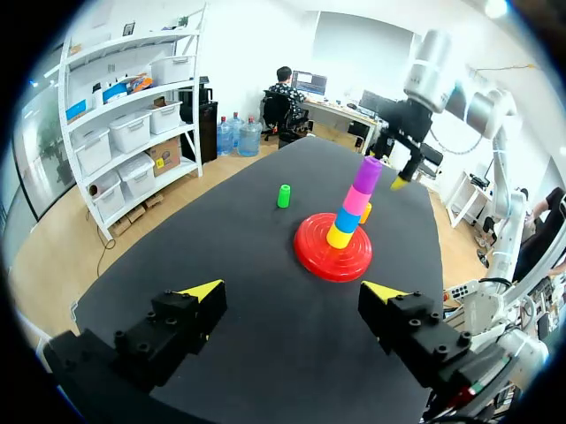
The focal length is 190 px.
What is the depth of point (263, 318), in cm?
26.0
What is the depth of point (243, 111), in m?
2.20
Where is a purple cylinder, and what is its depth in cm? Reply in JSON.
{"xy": [370, 170], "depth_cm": 25.3}
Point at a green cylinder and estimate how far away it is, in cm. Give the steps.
Location: (284, 199)
Edges: (282, 208), (285, 185)
Size in pixels = sqrt((285 - 282)**2 + (208 - 185)**2) = 23 px
Physical size ~ 5.7 cm
Distance from the camera = focal length * physical size / size in pixels = 190 * 5.7 / 23 = 47.1 cm
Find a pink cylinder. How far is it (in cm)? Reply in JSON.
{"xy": [355, 203], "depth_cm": 29.5}
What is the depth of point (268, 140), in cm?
245.7
